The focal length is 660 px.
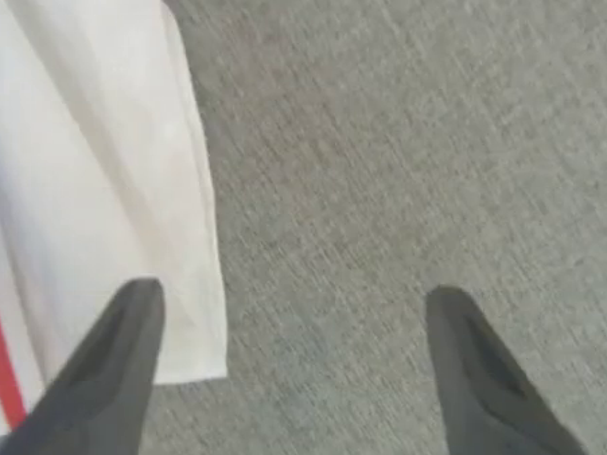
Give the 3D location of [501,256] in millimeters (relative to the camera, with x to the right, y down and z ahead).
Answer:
(45, 7, 153)

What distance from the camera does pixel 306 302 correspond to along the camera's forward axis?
148mm

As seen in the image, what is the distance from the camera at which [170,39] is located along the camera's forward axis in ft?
0.46

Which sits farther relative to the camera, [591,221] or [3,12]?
[591,221]

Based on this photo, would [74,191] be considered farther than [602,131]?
No

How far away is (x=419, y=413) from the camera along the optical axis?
0.502 ft

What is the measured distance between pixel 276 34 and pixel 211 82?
0.02m

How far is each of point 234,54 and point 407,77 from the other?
3.8cm

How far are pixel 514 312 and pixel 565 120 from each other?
45 millimetres

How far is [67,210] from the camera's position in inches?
5.33

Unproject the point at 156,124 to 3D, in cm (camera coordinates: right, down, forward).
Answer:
(-3.1, -2.2, 13.9)

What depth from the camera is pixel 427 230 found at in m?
0.15

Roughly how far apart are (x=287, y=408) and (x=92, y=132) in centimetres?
7.4

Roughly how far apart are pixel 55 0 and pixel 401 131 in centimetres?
7.8

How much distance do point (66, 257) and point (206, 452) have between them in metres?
0.05

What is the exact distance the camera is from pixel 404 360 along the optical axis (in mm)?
152

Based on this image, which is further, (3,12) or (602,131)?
(602,131)

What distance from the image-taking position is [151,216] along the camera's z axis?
0.14 metres

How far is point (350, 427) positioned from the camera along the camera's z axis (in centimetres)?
15.1

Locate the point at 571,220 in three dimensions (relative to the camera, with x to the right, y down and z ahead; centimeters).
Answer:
(6.1, -0.2, 15.5)

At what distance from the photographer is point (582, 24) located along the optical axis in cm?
15.3
